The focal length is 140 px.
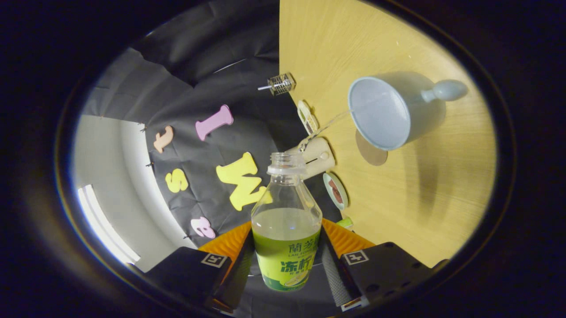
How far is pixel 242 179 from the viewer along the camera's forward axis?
824mm

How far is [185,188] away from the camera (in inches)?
34.03

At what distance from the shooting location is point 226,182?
2.749 ft

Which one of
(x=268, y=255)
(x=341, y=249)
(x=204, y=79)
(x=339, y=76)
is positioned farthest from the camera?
(x=204, y=79)

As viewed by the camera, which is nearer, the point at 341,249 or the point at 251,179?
the point at 341,249

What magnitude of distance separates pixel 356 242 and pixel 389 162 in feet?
0.750

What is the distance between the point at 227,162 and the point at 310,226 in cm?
81.9

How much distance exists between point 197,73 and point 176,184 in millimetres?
982

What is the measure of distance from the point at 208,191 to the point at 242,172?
0.326 m

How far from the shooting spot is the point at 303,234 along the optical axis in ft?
0.322

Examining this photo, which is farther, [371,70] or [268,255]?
[371,70]

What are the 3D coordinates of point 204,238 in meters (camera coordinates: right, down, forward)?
(-0.731, 0.778, 0.910)

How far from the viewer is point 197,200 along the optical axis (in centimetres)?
87.4

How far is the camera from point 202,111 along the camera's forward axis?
0.795m

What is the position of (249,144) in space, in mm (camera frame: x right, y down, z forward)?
(-215, -116, 795)

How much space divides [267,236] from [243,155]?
75.5 centimetres

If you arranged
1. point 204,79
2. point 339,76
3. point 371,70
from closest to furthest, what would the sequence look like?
point 371,70 → point 339,76 → point 204,79

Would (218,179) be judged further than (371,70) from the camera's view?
Yes

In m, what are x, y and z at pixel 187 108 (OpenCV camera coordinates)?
(-0.742, -0.455, 0.797)

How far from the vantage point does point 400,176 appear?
8.17 inches

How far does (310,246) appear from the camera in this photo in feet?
0.334

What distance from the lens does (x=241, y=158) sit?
0.810 m

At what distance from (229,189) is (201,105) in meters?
0.698
